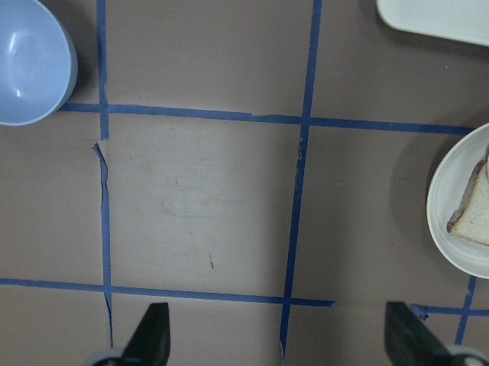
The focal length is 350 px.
the depth at the bread at column 467, row 224? Roughly is fine. Answer: 42 centimetres
gap between jaw tips and the plate at column 469, row 255? Roughly is fine. Answer: 39 centimetres
My fingers vs the bread at column 467, row 224: how far apart, left to right? Roughly is fine. Answer: 25 centimetres to the right
